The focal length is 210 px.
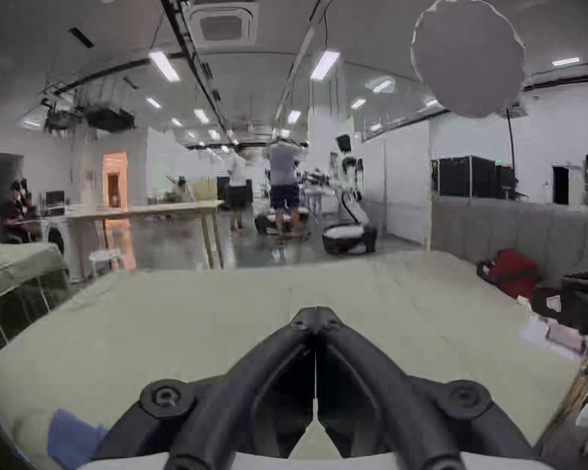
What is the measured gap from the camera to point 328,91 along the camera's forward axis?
5400 millimetres

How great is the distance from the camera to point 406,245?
115.58 inches

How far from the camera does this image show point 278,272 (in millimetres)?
1060

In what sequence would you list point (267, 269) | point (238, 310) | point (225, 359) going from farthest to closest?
point (267, 269) > point (238, 310) > point (225, 359)

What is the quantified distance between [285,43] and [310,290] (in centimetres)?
670.8

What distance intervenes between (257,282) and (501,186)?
530.0 centimetres

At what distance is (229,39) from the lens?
229.5 centimetres

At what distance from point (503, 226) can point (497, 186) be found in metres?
4.38

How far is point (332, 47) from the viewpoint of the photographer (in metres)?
4.60

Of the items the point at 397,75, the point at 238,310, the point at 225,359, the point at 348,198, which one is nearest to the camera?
the point at 225,359

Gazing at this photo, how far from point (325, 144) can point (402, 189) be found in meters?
3.48

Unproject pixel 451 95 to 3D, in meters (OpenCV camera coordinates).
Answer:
(1.036, -0.921, 0.954)

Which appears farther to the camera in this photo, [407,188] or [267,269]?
[407,188]

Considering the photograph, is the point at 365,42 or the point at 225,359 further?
the point at 365,42

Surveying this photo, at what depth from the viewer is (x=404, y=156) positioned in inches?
109.70

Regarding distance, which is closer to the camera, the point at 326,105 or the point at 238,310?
the point at 238,310

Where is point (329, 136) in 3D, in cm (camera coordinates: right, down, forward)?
(98.5, -285.3, 570.0)

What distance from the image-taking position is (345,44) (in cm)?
442.6

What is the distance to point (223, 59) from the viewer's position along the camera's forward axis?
504.7 cm

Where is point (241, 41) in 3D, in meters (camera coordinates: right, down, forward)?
(-0.930, -2.987, 2.381)

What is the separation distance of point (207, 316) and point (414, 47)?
1.93 m

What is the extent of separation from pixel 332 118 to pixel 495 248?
601.1 cm

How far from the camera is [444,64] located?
2.772 feet
